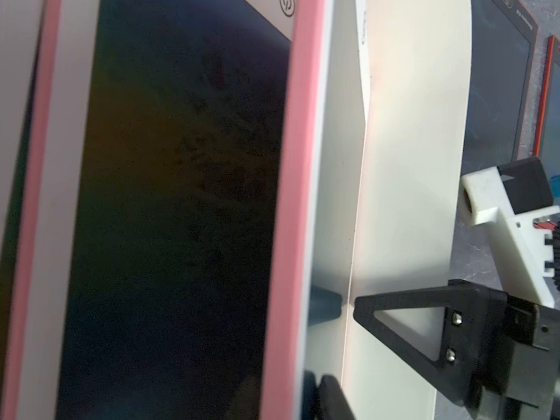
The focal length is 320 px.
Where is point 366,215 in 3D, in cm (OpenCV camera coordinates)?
(5.5, 0.4, 20.0)

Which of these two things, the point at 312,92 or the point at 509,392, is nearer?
the point at 312,92

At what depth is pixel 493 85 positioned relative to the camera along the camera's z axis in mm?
332

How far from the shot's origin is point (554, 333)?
151 mm

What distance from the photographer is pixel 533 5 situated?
0.378 metres

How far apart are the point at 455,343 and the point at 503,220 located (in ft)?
0.233

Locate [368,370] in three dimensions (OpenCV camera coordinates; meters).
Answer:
(0.053, 0.090, 0.188)

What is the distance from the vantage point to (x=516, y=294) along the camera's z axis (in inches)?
6.83

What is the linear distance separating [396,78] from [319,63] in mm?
157

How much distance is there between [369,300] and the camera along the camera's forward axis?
186 millimetres

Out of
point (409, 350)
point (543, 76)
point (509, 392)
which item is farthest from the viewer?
point (543, 76)

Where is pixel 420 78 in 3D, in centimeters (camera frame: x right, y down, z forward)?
(8.5, -7.4, 19.3)

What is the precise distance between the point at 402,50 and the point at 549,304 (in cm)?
15.3

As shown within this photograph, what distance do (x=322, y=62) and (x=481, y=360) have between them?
0.178 metres

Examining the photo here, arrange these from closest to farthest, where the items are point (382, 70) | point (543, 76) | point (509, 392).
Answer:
point (509, 392), point (382, 70), point (543, 76)

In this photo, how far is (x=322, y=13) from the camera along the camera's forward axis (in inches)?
2.50

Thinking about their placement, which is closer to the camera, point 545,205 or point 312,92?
point 312,92

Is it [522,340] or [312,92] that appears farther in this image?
[522,340]

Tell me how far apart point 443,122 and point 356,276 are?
0.100 metres

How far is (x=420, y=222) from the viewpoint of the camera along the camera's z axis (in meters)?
0.187

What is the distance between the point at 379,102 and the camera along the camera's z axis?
7.91 inches

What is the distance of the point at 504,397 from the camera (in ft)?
0.499

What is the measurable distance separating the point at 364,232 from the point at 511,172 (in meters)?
0.090
